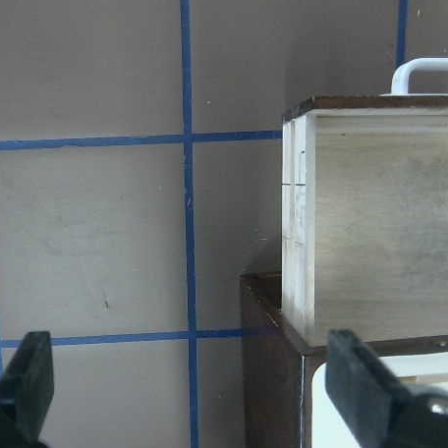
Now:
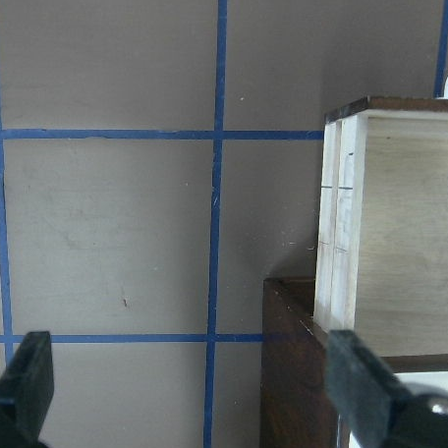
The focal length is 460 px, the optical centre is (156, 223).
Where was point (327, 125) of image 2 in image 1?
[284, 125]
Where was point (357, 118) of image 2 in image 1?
[305, 118]
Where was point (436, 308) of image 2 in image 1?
[399, 296]
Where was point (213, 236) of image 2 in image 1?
[189, 236]
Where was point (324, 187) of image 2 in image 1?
[284, 184]
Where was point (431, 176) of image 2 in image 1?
[387, 169]
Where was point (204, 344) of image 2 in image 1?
[186, 341]
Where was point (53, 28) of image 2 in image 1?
[23, 43]
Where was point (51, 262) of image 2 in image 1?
[33, 268]
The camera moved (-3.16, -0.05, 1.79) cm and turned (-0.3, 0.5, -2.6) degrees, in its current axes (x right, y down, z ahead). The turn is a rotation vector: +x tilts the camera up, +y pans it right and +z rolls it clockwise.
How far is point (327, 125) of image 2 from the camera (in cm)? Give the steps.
In image 1: (284, 125)
Lens distortion: small
Corrected for the turn = (284, 125) rotated by (0.3, -0.5, 2.6) degrees = (284, 129)
Parallax in x = 284 - 327 = -43 px
Pixels from centre = 284 - 156 = 128 px
Depth = (focal length · move right - pixels from centre · move ahead) / parallax = (460 · (-3.16) - 128 · 1.79) / (-43) = (-1453.6 - 229.12) / (-43) = -1682.72 / (-43) = 39.1 cm
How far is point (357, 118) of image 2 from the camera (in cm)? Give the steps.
In image 1: (305, 118)
Lens distortion: small
Corrected for the turn = (305, 118) rotated by (0.3, -0.5, 2.6) degrees = (305, 123)
Parallax in x = 305 - 357 = -52 px
Pixels from centre = 305 - 156 = 149 px
Depth = (focal length · move right - pixels from centre · move ahead) / parallax = (460 · (-3.16) - 149 · 1.79) / (-52) = (-1453.6 - 266.71) / (-52) = -1720.31 / (-52) = 33.1 cm
